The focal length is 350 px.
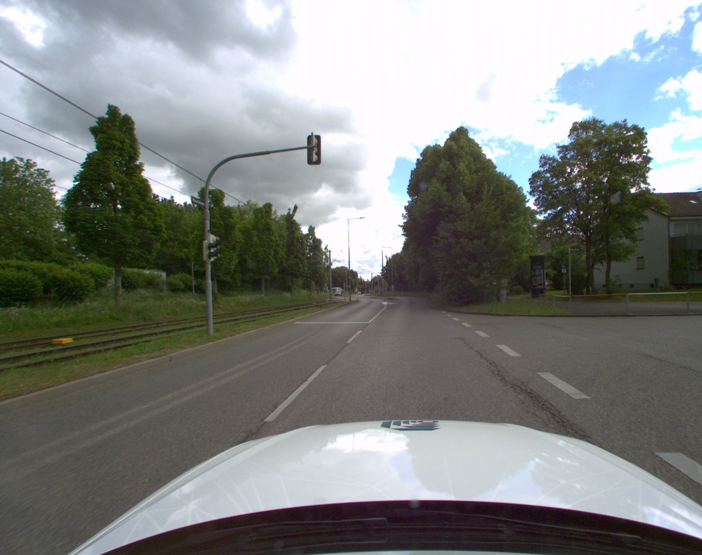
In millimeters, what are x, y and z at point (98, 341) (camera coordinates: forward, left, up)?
(13713, 8573, -2221)

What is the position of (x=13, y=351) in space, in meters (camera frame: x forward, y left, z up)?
(12.27, 9.92, -2.21)

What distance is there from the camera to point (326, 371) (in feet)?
22.1

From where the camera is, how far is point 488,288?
2407 centimetres

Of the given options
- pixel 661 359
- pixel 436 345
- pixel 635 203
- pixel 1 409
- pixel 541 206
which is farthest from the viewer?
pixel 541 206

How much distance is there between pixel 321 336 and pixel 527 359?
708 centimetres

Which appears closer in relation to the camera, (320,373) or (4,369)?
(320,373)

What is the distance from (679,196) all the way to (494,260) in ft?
73.2

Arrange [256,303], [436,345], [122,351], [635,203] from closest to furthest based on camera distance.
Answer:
1. [436,345]
2. [122,351]
3. [635,203]
4. [256,303]

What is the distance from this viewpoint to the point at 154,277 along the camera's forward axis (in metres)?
33.4

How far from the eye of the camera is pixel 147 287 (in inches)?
1301

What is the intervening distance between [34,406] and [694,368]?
34.0 ft

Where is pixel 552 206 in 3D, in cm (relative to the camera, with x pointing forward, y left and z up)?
(2301, -1426, 495)

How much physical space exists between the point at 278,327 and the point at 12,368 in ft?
25.9

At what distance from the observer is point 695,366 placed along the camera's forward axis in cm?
551

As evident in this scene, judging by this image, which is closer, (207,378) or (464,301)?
(207,378)

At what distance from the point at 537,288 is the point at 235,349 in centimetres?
3120

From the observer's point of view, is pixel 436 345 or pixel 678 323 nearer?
pixel 436 345

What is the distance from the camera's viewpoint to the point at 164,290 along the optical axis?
32.4 meters

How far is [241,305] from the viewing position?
3371 cm

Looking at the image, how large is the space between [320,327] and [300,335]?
262 centimetres

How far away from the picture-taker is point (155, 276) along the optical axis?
3496 cm

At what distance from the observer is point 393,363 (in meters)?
7.11
